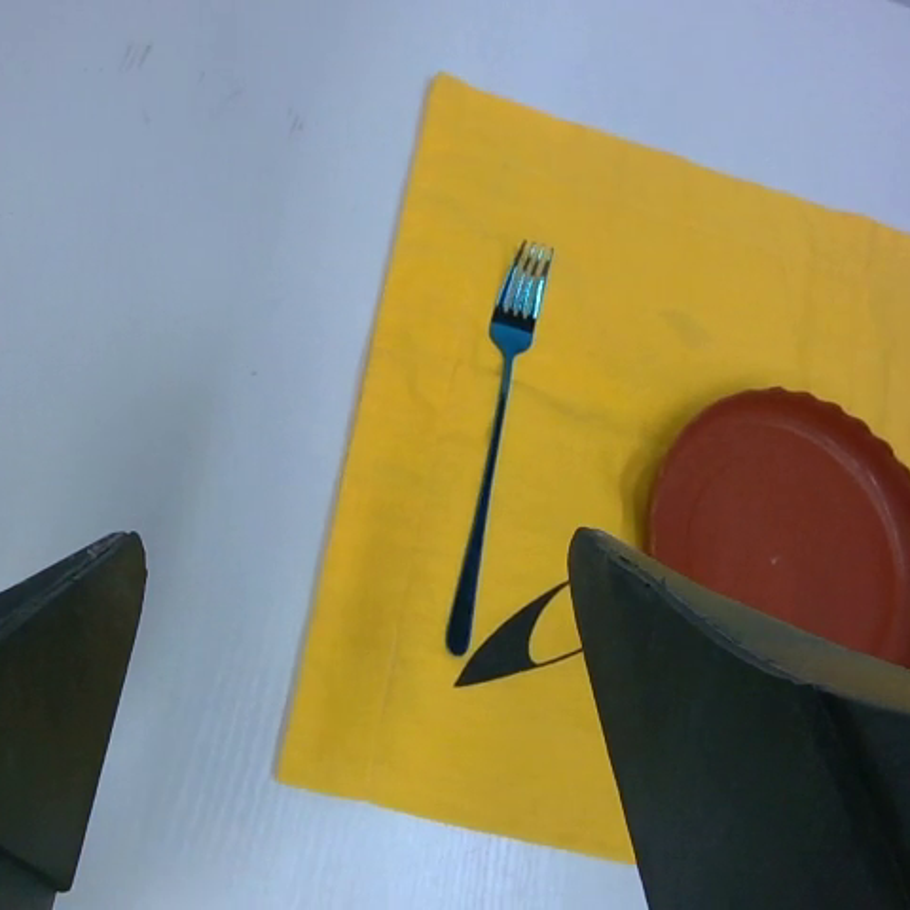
the round red-brown plate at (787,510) sideways correction = Right 23.2 centimetres.
the fork offset from gripper (L/R) = Right 8.7 centimetres.
the round red-brown plate forward distance from tips along the gripper's axis = 15.1 centimetres.
approach-axis distance from the gripper tips to the fork = 23.8 centimetres.
